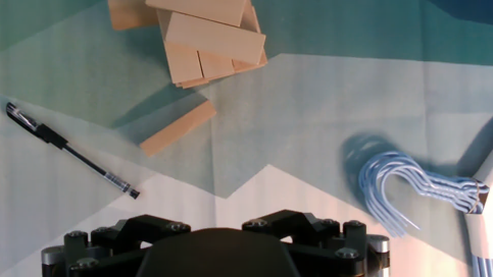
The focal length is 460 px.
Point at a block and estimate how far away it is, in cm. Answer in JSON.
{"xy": [202, 113], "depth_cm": 42.2}
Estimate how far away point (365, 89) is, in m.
0.447
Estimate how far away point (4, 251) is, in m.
0.446
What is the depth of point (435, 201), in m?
0.449
